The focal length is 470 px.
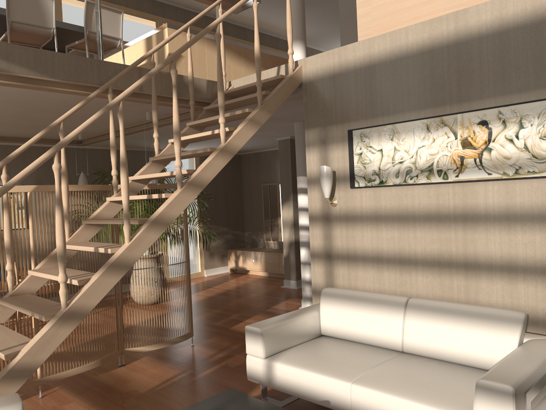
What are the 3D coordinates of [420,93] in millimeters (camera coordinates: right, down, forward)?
(1097, -828, 3506)

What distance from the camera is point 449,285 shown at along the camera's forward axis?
342cm

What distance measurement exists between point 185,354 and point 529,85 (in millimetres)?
3639

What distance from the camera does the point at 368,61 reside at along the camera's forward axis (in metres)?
3.81

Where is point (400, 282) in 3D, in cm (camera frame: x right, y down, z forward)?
(100, 60, 369)

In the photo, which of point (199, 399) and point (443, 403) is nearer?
point (443, 403)

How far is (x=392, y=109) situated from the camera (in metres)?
3.67

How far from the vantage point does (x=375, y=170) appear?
379 centimetres

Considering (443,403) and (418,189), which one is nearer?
(443,403)

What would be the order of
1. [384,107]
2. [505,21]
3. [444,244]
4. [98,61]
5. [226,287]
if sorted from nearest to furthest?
[505,21]
[444,244]
[384,107]
[98,61]
[226,287]

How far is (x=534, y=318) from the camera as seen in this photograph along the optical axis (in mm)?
3039

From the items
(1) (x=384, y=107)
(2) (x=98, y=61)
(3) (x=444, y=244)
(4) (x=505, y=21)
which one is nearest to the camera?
(4) (x=505, y=21)

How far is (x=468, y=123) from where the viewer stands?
3260 mm

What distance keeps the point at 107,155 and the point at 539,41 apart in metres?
6.49

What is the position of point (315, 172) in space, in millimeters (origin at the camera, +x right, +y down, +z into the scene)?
(379, -293, 4231)

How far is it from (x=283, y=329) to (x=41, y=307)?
1.59 meters

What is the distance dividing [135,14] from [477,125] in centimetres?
677

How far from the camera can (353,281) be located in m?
4.00

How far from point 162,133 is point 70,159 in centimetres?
184

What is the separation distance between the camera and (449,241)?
3.41 metres

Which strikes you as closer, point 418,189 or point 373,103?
point 418,189

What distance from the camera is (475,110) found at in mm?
3214

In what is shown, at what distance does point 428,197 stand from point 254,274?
5905 millimetres
